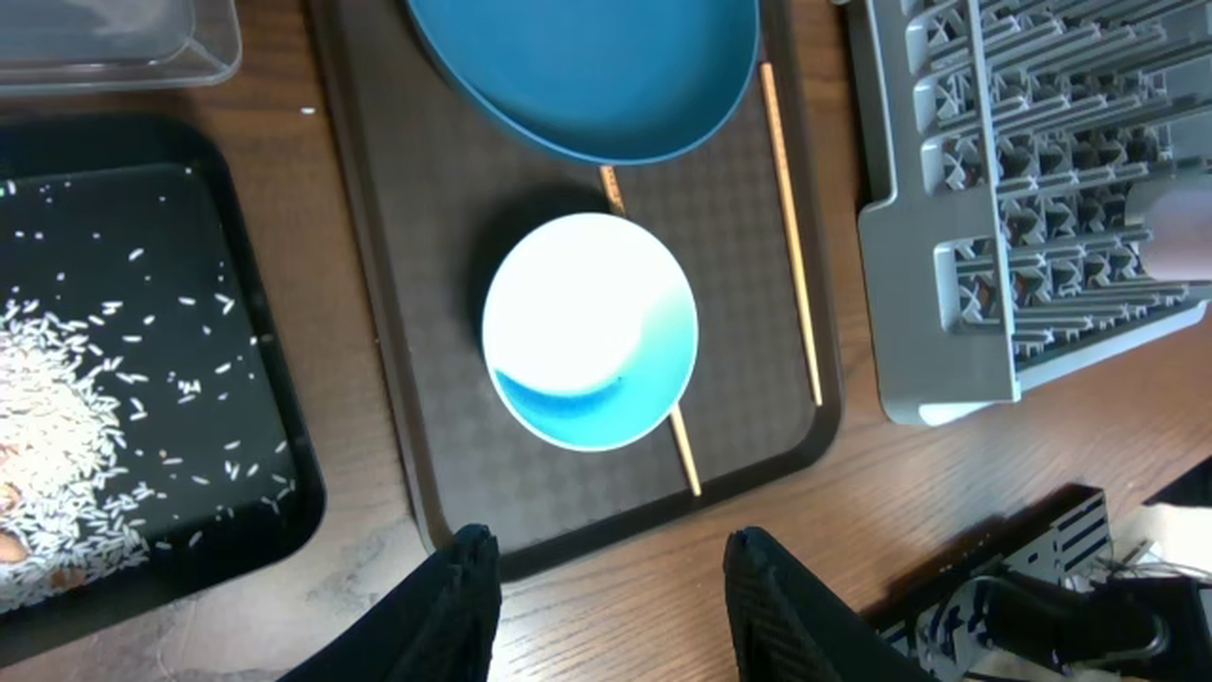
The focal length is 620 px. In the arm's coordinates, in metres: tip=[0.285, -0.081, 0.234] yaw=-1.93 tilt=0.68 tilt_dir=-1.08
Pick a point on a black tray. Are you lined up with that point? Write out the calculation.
Black tray: pixel (120, 177)
Where the gripper would land, going straight down: (383, 421)
Error right in the picture: about -0.110 m
Error up in the picture: about 0.108 m
Picture right, in the arm's axes = (cos(yaw), sin(yaw)) = (cos(-1.93), sin(-1.93)) = (-0.352, -0.936)
Picture up, in the arm's axes = (-sin(yaw), cos(yaw)) = (0.936, -0.352)
Move = error right * picture right + error up * picture up = -0.110 * (-0.352, -0.936) + 0.108 * (0.936, -0.352) = (0.140, 0.065) m
New position = tip + move = (0.285, -0.081) + (0.140, 0.065) = (0.425, -0.016) m
Distance to move = sqrt(0.140^2 + 0.065^2) = 0.154 m
Lined up (within 0.02 m)? 0.154 >= 0.02, so no
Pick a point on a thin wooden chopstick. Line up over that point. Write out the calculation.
Thin wooden chopstick: pixel (616, 201)
Where the gripper would land, going straight down: (383, 421)
Error right in the picture: about 0.129 m
Error up in the picture: about 0.128 m
Picture right, in the arm's axes = (cos(yaw), sin(yaw)) = (cos(-1.93), sin(-1.93)) = (-0.352, -0.936)
Picture up, in the arm's axes = (-sin(yaw), cos(yaw)) = (0.936, -0.352)
Move = error right * picture right + error up * picture up = 0.129 * (-0.352, -0.936) + 0.128 * (0.936, -0.352) = (0.074, -0.166) m
New position = tip + move = (0.285, -0.081) + (0.074, -0.166) = (0.359, -0.247) m
Distance to move = sqrt(0.074^2 + (-0.166)^2) = 0.182 m
Already lined up (within 0.02 m)? 0.182 >= 0.02, so no
